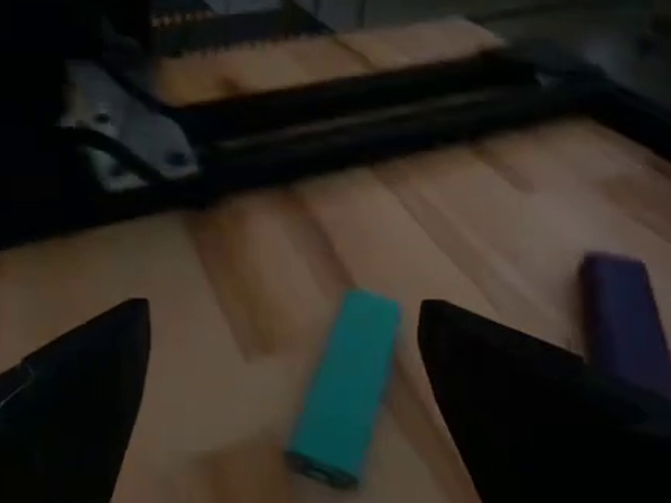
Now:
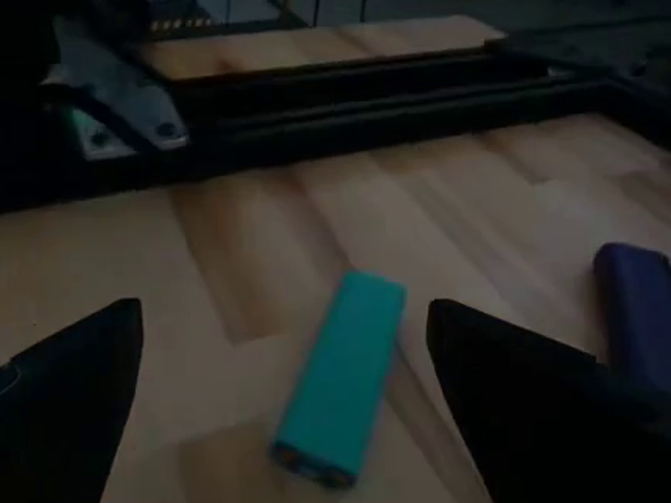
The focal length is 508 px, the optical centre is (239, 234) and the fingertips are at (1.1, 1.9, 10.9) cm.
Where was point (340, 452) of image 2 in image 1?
[344, 457]
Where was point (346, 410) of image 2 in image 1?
[348, 421]
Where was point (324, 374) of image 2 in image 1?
[328, 389]
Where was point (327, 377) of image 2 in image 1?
[331, 392]
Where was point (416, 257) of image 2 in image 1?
[412, 269]
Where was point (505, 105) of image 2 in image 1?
[496, 116]
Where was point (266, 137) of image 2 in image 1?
[269, 159]
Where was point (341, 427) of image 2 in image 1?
[344, 437]
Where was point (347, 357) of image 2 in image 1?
[348, 372]
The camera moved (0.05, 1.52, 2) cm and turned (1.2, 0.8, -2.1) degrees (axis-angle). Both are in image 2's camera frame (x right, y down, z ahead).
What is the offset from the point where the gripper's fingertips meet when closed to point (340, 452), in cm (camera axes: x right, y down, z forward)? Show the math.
In image 1: (344, 457)
Lens distortion: small
Corrected for the turn = (344, 457) rotated by (-1.2, -0.8, 2.1) degrees = (329, 473)
Disparity in y = 473 - 452 = 21 px
Pixels from centre = 473 - 234 = 239 px
Depth = (focal length * move down - pixels from centre * move ahead) / disparity = (508 * 1.52 - 239 * 2) / 21 = (772.16 - 478) / 21 = 294.16 / 21 = 14.0 cm
Right of the camera = (x - centre x) * depth / focal length = (340 - 239) * 14.0 / 508 = 2.8 cm
Down from the camera = (y - centre y) * depth / focal length = (452 - 234) * 14.0 / 508 = 6.0 cm
Offset = (right, down, depth) - fingertips = (2.8, 6.0, 14.0) - (1.1, 1.9, 10.9) = (1.7, 4.1, 3.1) cm
Between the fingers? no
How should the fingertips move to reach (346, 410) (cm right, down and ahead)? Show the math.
In image 1: (348, 421)
Lens distortion: small
Corrected for the turn = (348, 421) rotated by (-1.2, -0.8, 2.1) degrees = (334, 436)
Disparity in y = 436 - 410 = 26 px
Pixels from centre = 436 - 234 = 202 px
Depth = (focal length * move down - pixels from centre * move ahead) / disparity = (508 * 1.52 - 202 * 2) / 26 = (772.16 - 404) / 26 = 368.16 / 26 = 14.2 cm
Right of the camera = (x - centre x) * depth / focal length = (346 - 239) * 14.2 / 508 = 3.0 cm
Down from the camera = (y - centre y) * depth / focal length = (410 - 234) * 14.2 / 508 = 4.9 cm
Offset = (right, down, depth) - fingertips = (3.0, 4.9, 14.2) - (1.1, 1.9, 10.9) = (1.9, 3.0, 3.3) cm
Between the fingers? no
